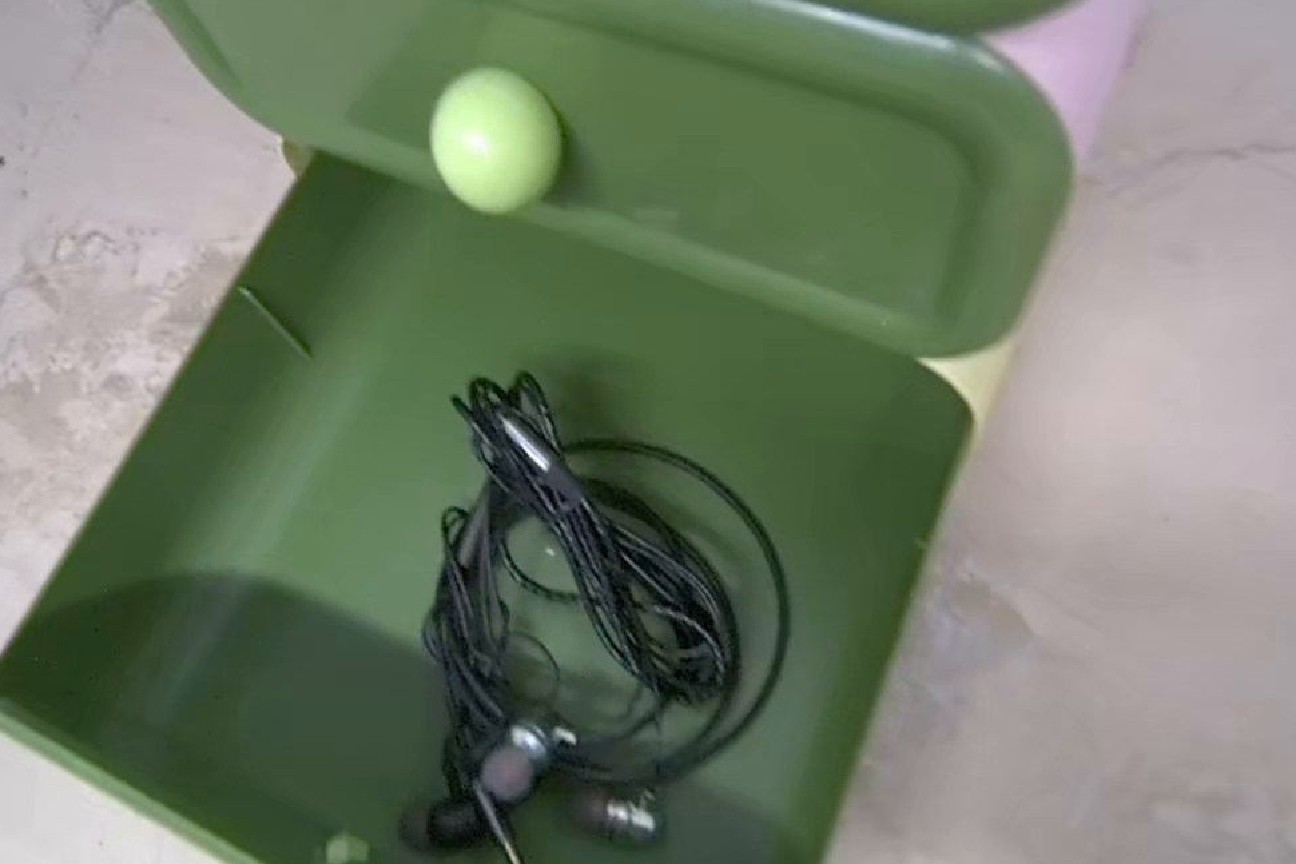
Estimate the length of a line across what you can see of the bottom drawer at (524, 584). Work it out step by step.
Physical size: about 20.8 cm
Edge pixels: (177, 377), (848, 777)
Size in the image = sqrt((848 - 177)^2 + (777 - 377)^2) = 781 px
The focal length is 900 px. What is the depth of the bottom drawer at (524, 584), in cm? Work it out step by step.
Depth = focal length * physical size / size in the image = 900 * 20.8 / 781 = 24.0 cm
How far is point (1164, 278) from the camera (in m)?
0.273
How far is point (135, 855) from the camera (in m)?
0.252
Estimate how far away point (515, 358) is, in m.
0.289
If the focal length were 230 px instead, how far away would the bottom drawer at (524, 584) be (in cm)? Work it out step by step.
Depth = focal length * physical size / size in the image = 230 * 20.8 / 781 = 6.1 cm
